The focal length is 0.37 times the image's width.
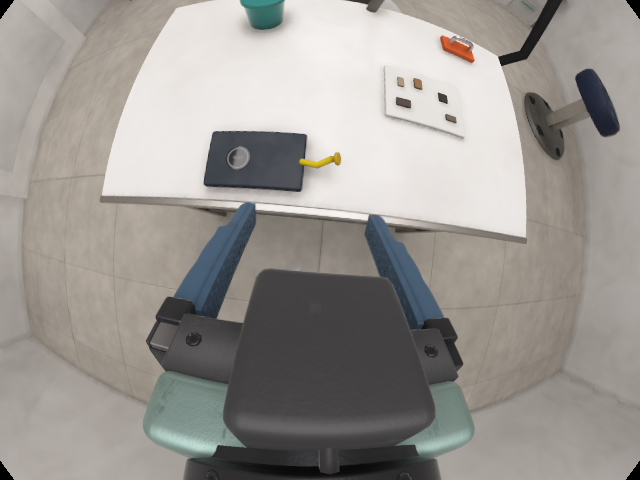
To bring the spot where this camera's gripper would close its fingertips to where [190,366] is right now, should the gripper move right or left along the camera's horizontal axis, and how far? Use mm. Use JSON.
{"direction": "left", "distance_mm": 26}

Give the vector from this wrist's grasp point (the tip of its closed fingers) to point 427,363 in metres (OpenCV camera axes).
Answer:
(0.036, 0.050, -0.113)

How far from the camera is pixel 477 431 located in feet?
3.171

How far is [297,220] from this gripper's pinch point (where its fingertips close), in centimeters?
91.9

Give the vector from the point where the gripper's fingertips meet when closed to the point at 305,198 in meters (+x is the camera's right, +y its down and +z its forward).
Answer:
(-0.017, -0.050, 0.195)

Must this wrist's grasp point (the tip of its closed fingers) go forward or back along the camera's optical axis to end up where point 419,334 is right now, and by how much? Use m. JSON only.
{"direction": "back", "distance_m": 0.104}

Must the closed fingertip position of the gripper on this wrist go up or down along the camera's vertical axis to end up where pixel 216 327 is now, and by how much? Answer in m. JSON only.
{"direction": "down", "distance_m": 0.040}

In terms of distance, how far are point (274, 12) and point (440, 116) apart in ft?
1.302

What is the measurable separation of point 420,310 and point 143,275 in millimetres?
1371

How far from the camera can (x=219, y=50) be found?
344 millimetres

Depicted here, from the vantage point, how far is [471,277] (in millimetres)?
1162

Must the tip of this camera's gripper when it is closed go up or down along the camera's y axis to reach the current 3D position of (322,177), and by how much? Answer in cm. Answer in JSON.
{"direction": "up", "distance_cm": 8.4}

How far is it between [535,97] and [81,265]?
381.2cm

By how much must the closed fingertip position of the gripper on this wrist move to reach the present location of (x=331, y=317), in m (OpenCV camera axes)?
(0.008, 0.029, -0.128)

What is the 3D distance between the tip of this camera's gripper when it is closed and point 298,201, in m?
0.201

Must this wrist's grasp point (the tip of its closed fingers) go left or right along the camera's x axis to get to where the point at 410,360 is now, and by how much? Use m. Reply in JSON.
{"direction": "right", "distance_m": 0.021}

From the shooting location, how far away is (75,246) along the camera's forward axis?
0.954 meters

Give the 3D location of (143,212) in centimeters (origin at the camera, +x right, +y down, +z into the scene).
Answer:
(-95.2, -14.8, 100.8)

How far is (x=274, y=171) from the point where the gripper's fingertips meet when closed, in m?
0.204

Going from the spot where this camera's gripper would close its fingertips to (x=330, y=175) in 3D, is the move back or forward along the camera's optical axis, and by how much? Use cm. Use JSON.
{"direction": "forward", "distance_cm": 19.8}
